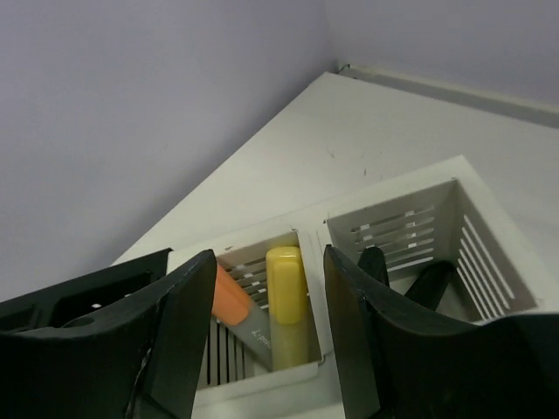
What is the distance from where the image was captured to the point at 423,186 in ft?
0.604

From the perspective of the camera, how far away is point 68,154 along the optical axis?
0.368 m

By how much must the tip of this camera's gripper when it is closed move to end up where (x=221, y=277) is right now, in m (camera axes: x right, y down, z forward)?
(-0.029, 0.018, 0.049)

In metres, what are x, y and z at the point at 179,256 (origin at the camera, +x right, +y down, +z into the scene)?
(-0.062, 0.027, 0.212)

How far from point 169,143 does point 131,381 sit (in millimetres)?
411

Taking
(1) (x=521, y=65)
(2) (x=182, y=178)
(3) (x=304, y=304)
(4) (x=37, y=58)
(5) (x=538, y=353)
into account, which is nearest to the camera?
(5) (x=538, y=353)

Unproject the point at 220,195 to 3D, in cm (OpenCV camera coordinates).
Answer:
(-7.5, -2.0, 42.7)

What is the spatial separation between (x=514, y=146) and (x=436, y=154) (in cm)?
7.1

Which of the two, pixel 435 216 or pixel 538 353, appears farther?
pixel 435 216

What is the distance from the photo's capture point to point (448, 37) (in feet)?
1.335

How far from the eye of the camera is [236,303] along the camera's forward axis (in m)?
0.204

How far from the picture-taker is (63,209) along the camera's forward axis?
0.388 m

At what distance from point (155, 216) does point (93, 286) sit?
25.5 cm

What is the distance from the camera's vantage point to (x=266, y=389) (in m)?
0.148

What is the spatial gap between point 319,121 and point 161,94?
199 millimetres

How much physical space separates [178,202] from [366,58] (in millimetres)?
351

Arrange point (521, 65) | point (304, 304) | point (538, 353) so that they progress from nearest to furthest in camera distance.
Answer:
point (538, 353) → point (304, 304) → point (521, 65)

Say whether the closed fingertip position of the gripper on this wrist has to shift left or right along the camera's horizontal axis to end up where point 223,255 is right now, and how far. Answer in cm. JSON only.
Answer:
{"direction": "left", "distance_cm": 2.9}

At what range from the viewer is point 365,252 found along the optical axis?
0.567ft

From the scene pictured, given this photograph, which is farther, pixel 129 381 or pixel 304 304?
pixel 304 304

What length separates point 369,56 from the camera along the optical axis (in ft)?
1.673

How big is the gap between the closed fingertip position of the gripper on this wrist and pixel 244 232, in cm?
5.9

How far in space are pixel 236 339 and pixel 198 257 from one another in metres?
0.118

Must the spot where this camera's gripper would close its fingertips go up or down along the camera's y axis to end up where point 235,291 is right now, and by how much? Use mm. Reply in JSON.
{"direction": "down", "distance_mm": 28}

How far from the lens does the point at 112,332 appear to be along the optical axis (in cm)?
6.3

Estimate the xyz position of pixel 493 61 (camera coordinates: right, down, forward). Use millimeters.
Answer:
(242, -171, 388)

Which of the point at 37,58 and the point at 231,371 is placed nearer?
the point at 231,371
